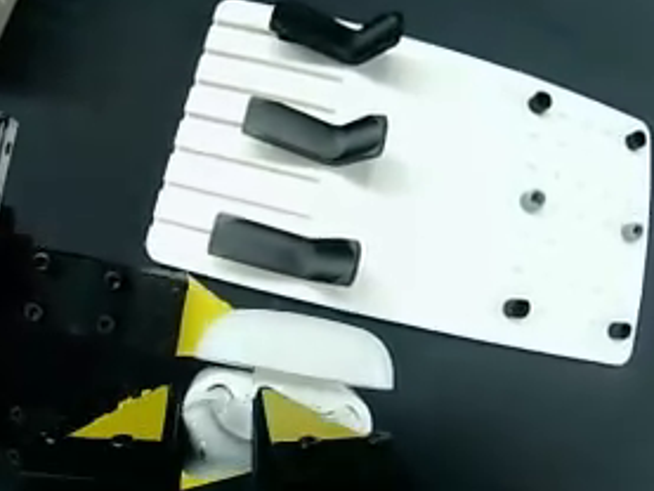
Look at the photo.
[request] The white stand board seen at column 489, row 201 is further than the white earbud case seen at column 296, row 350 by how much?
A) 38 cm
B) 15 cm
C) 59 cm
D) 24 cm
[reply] B)
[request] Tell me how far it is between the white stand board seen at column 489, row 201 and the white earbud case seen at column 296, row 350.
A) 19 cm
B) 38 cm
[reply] A)
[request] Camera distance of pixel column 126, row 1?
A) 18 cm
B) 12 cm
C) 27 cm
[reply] C)
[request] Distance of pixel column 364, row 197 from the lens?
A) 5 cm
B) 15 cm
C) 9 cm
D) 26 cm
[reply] D)
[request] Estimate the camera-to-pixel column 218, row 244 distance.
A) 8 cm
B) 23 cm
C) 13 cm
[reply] B)
